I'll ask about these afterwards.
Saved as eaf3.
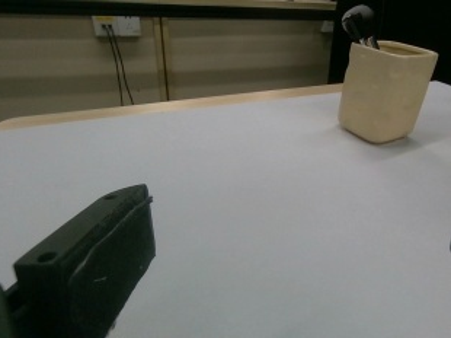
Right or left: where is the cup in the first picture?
right
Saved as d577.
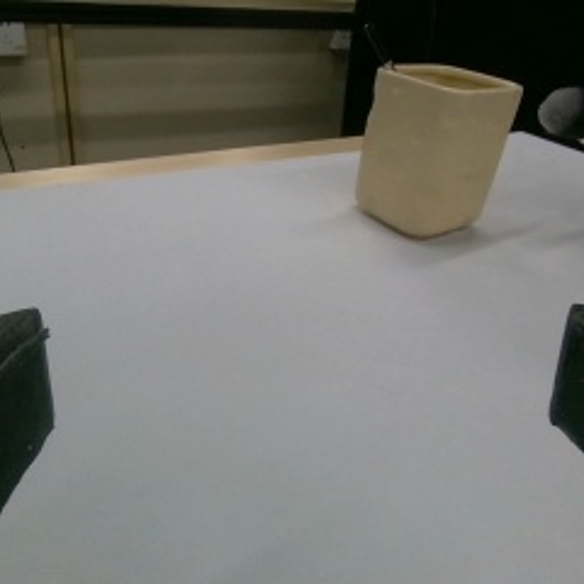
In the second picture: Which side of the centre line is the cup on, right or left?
right
